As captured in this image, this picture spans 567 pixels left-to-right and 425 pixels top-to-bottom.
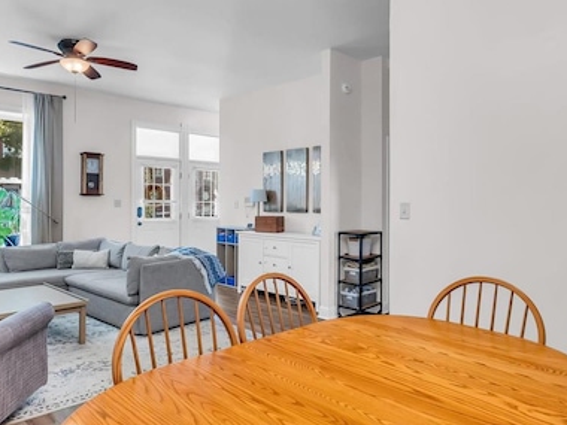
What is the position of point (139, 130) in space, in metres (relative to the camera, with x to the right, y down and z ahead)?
(-2.27, -1.30, 6.79)

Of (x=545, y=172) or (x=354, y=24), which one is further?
(x=354, y=24)

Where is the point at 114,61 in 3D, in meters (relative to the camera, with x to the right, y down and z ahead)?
(-1.53, -1.36, 3.87)

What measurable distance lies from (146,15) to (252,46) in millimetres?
1122

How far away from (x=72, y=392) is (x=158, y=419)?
88.7 inches

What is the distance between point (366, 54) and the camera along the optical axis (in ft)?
15.2

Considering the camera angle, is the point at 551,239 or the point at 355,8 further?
the point at 355,8

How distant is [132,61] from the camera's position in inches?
192

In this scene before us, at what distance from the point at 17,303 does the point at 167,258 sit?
123 centimetres

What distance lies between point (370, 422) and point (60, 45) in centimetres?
418

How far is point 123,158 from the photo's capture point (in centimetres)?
659

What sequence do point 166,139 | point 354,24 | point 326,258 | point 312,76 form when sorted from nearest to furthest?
point 354,24
point 326,258
point 312,76
point 166,139

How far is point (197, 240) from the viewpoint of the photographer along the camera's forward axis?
7.44m

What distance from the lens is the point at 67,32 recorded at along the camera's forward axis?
3.99 meters

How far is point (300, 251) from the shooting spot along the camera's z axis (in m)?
4.96

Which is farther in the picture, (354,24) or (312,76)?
(312,76)

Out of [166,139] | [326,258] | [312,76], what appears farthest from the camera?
[166,139]

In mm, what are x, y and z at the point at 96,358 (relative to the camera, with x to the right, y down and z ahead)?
(-1413, 1096, 3334)

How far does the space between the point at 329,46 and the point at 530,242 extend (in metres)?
2.91

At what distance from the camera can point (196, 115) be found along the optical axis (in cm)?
748

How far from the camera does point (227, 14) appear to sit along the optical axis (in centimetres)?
360

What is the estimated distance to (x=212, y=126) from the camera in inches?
305

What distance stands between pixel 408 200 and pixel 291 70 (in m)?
3.04
